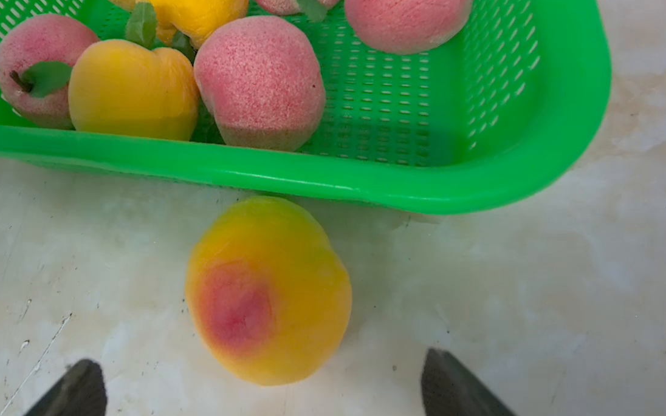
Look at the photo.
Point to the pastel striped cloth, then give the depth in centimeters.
I can't tell, because I don't see any pastel striped cloth.

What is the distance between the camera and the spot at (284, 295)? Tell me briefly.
Maybe 16.9cm.

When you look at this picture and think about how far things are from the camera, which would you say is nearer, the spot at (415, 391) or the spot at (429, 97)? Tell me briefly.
Looks like the spot at (415, 391).

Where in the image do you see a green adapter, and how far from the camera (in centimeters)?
I don't see a green adapter.

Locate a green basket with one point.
(575, 48)

